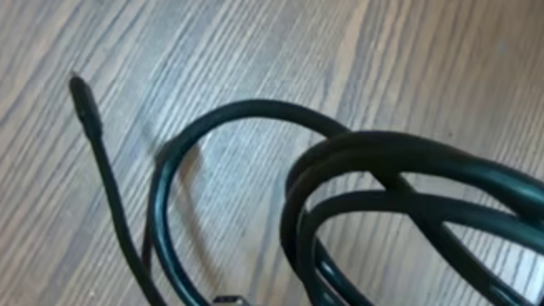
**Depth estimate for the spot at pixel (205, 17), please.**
approximately 0.344 meters

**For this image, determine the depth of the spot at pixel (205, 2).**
approximately 0.346 meters

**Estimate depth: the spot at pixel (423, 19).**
approximately 0.341 meters

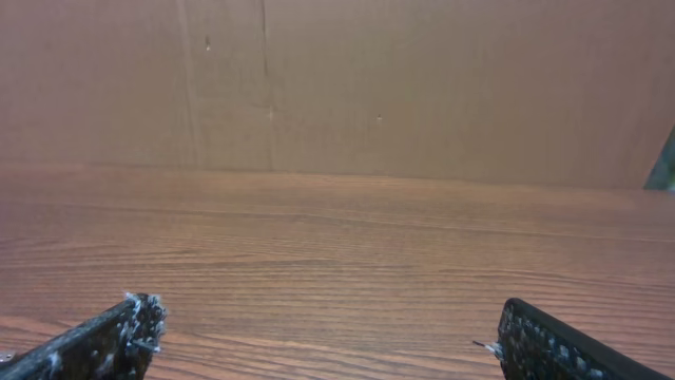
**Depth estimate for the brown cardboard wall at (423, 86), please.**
approximately 0.561 meters

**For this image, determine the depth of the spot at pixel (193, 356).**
approximately 0.288 meters

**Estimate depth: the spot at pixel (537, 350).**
approximately 0.078 meters

